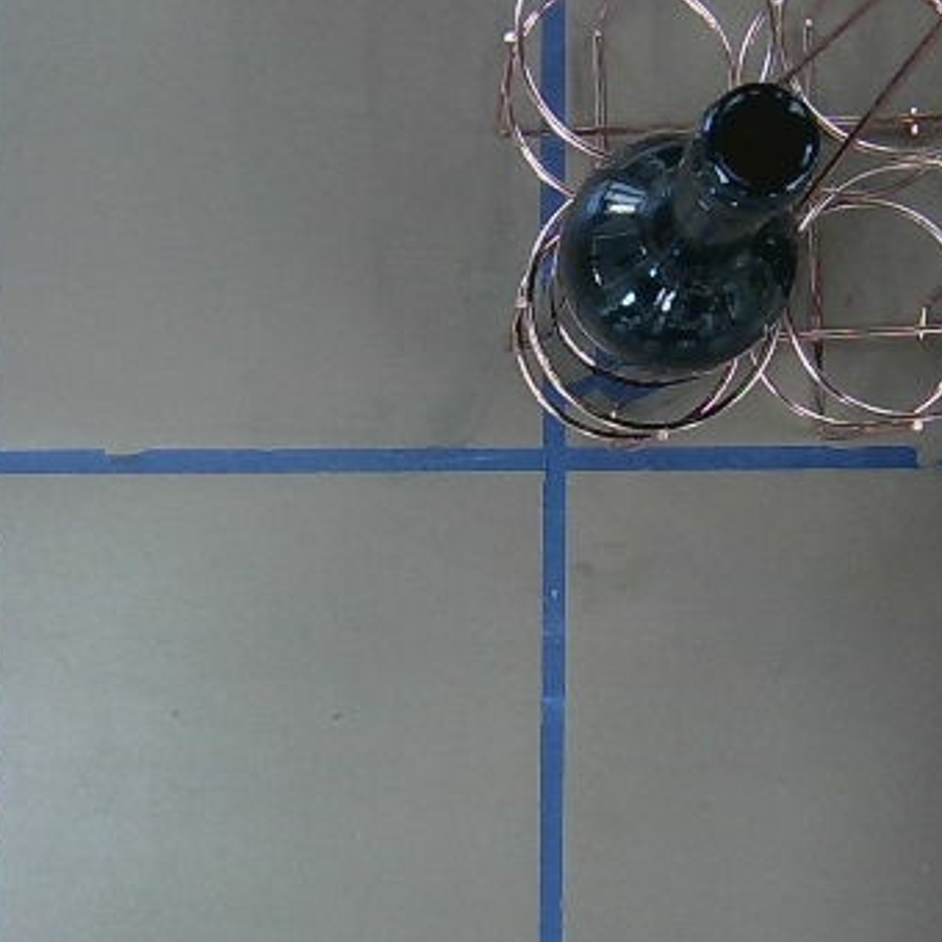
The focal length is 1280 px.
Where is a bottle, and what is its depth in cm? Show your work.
Position in the image: (680, 239)
Opposite edges: (644, 142), (756, 343)
Size in pixels = sqrt((756 - 644)**2 + (343 - 142)**2) = 230 px
True size ~ 6.7 cm
Distance from the camera = focal length * true size / size in pixels = 1280 * 6.7 / 230 = 37.3 cm
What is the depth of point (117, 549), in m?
0.544
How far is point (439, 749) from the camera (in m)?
0.549
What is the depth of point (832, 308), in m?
0.540
